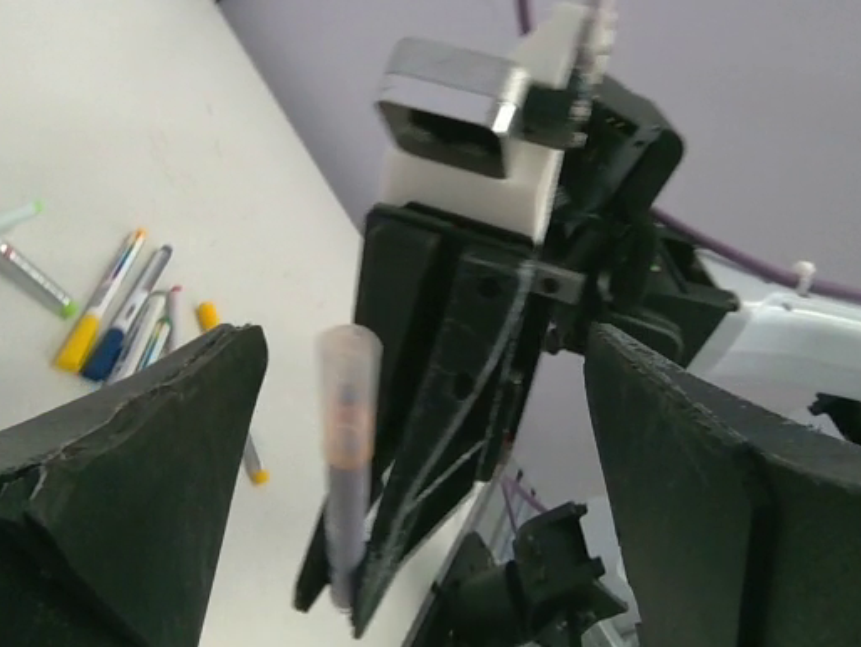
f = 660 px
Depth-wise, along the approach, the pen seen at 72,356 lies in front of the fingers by 11.3 cm.
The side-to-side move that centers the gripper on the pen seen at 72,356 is 20.1 cm left.
